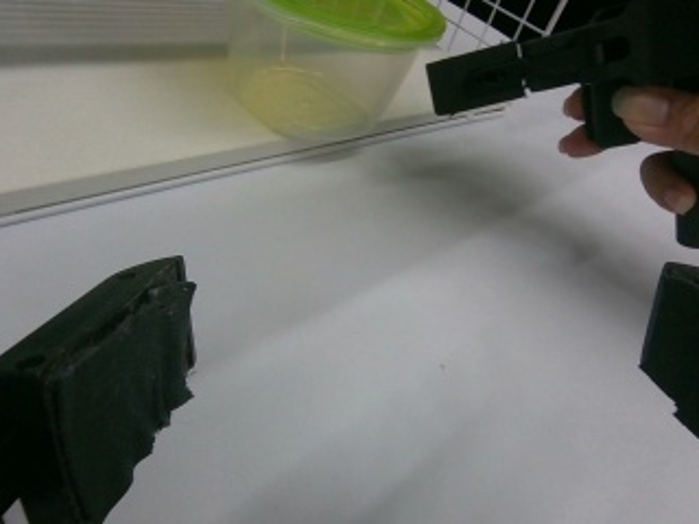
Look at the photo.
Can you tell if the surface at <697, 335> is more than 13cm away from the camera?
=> Nope.
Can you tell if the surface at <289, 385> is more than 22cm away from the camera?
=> Nope.
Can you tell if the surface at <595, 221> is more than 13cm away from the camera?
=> Yep.
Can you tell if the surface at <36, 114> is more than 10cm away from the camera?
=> Yep.
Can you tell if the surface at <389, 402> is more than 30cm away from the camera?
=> Nope.
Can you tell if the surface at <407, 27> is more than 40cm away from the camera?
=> Nope.
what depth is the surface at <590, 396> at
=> Approx. 18.8cm.
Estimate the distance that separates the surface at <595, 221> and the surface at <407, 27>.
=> Approx. 17.1cm.
